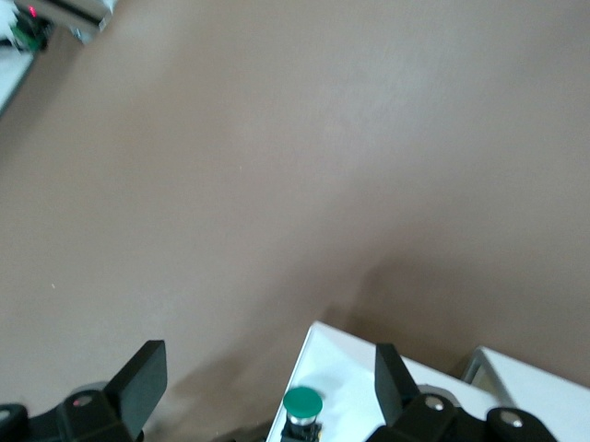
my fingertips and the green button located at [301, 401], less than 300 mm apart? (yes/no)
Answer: yes
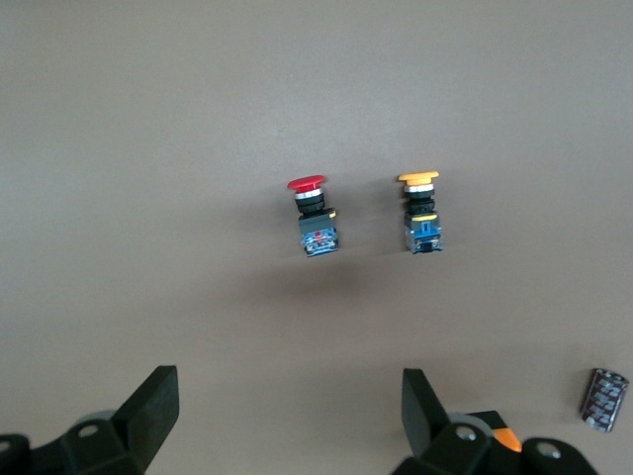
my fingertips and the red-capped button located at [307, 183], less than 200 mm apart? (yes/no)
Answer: no
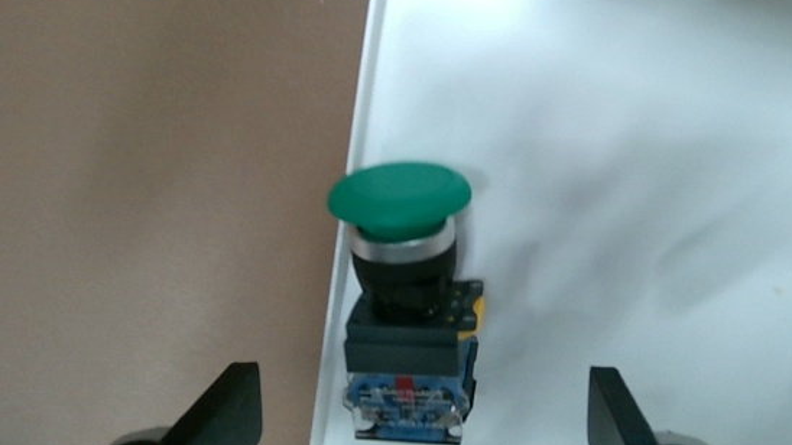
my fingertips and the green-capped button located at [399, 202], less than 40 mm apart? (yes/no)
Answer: no
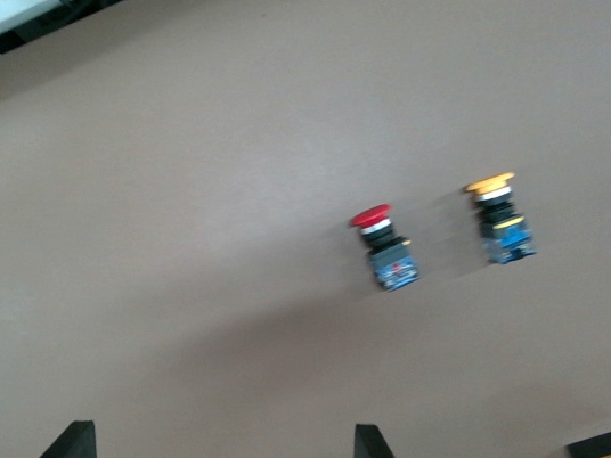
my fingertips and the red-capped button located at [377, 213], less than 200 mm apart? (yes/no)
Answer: no
